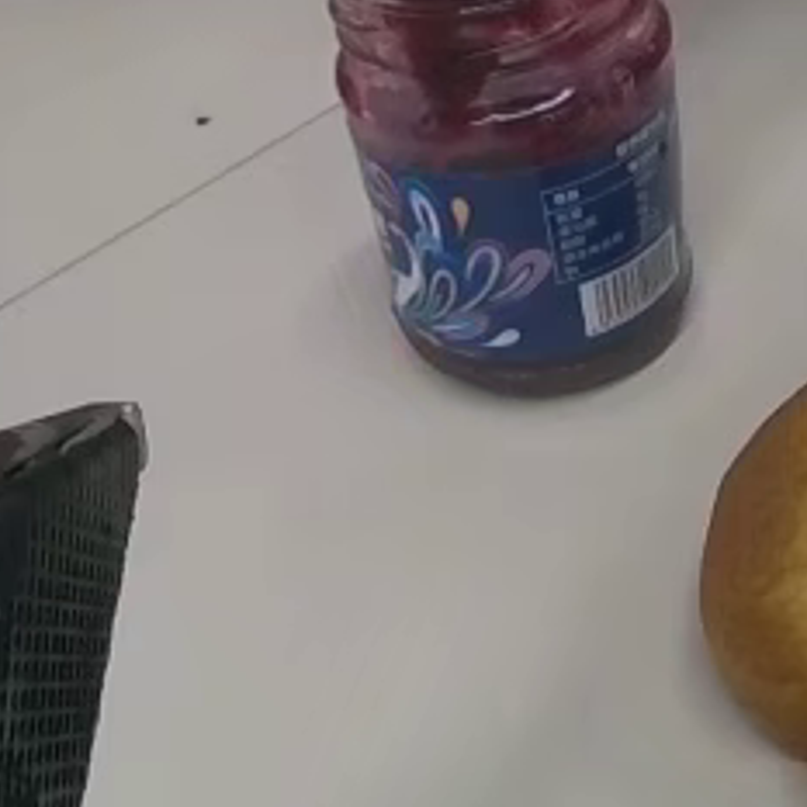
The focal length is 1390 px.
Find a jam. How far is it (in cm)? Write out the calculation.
Pixel: (514, 119)
Edge pixels: (362, 165), (678, 122)
Size in the image = sqrt((678 - 362)^2 + (165 - 122)^2) = 319 px
Actual size ≈ 5.4 cm
Depth = focal length * actual size / size in the image = 1390 * 5.4 / 319 = 23.5 cm
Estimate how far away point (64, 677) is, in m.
0.085
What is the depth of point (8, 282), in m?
0.312
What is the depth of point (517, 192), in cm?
22.4
